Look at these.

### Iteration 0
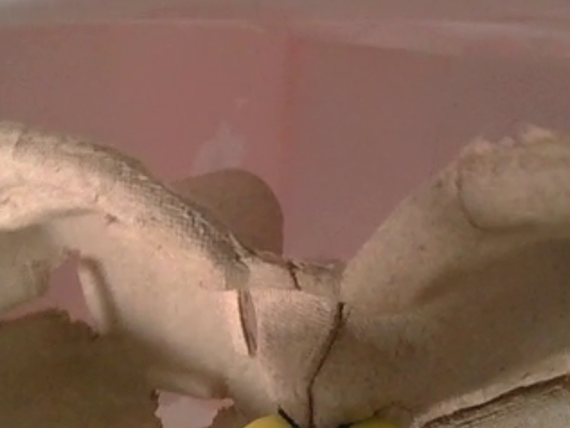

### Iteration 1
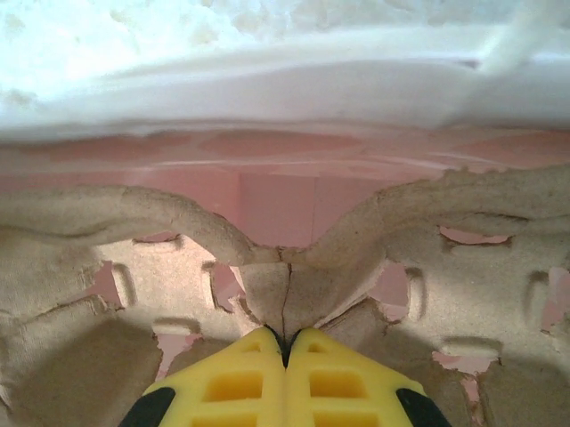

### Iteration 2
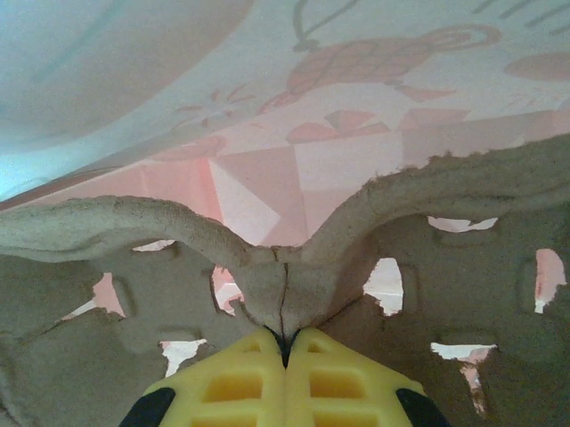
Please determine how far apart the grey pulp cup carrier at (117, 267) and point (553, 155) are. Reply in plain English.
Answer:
Looks like 12.4 cm.
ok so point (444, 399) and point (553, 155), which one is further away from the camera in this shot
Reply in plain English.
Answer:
Point (444, 399) is farther.
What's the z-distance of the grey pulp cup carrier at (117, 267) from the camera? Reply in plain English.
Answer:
11.7 cm, roughly.
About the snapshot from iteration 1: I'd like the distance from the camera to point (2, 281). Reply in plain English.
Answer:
10.7 cm.
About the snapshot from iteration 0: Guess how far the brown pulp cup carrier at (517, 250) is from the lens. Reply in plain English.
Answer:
Looks like 9.0 cm.
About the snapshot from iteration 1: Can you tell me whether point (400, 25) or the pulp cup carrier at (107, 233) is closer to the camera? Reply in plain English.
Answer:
The pulp cup carrier at (107, 233), it seems.
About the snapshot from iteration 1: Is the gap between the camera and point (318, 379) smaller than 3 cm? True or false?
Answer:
false
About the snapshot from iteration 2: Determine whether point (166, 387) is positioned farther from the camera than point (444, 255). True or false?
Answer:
false
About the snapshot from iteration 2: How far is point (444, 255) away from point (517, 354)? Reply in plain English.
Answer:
That's roughly 3.7 cm.
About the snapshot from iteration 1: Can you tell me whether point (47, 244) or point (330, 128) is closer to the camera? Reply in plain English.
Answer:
It looks like point (47, 244) is nearer.
